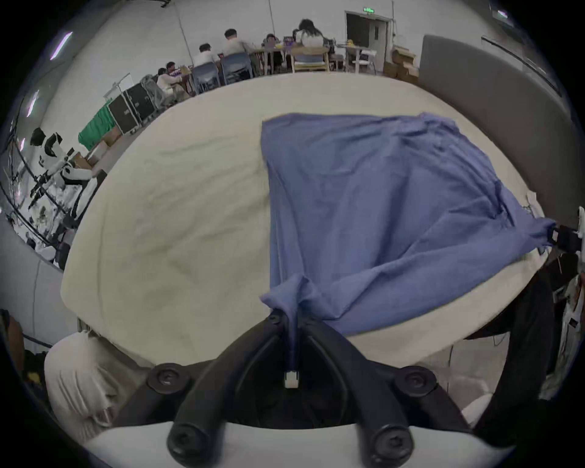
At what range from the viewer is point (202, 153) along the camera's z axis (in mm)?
390

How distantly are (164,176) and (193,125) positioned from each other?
33.5 cm

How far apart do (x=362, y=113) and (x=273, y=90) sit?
48.8cm

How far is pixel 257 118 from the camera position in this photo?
0.456 meters

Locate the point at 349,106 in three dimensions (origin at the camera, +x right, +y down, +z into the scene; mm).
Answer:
(195, -437, 464)

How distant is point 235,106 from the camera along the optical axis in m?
0.564

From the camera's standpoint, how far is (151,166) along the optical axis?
0.418m

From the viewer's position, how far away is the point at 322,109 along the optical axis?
451 mm

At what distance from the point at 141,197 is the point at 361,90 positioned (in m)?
0.957

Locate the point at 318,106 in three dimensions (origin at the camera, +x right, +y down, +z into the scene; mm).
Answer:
(85, -424, 468)

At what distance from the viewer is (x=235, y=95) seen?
0.685m

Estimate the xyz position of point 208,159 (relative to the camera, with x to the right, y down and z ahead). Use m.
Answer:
(-0.208, -0.187, 0.370)

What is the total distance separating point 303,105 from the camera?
484 mm

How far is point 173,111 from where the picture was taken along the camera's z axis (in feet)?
2.746

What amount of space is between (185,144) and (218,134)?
0.403 ft

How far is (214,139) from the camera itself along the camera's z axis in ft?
1.382

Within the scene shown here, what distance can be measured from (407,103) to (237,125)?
2.402 feet

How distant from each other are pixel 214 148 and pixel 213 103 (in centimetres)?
57.8
